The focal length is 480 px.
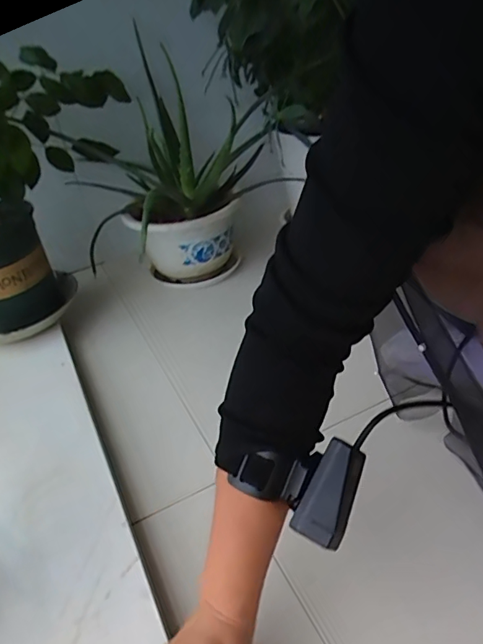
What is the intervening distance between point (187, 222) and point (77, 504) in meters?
0.452

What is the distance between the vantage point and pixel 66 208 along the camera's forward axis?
0.787 meters

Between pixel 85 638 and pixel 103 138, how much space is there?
634 mm

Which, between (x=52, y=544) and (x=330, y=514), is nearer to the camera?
(x=330, y=514)

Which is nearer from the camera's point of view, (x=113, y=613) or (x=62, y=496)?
(x=113, y=613)

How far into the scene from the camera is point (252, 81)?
79.1cm

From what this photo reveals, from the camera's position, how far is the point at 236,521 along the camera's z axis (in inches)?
13.29

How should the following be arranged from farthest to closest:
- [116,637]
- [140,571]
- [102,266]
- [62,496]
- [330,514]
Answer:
[102,266] → [62,496] → [140,571] → [116,637] → [330,514]

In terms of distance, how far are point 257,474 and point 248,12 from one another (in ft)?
2.236

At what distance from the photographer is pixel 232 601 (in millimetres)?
326

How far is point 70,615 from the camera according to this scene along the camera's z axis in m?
0.412

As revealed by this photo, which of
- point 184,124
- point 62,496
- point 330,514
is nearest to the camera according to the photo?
point 330,514

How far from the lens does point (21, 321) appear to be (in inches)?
30.53

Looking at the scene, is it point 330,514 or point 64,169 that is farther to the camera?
point 64,169

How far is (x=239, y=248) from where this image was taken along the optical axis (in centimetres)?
87.9

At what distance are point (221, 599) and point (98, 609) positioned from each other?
148 mm

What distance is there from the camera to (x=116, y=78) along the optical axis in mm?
777

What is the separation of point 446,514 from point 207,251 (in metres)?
0.529

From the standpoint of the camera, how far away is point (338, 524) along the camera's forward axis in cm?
32.4

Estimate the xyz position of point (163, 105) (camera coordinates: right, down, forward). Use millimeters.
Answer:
(-137, -380, 849)

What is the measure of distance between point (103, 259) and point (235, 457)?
2.216 feet

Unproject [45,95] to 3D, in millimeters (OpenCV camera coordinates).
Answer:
(-269, -310, 663)

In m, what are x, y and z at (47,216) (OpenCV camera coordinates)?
(-0.306, -0.167, 0.764)
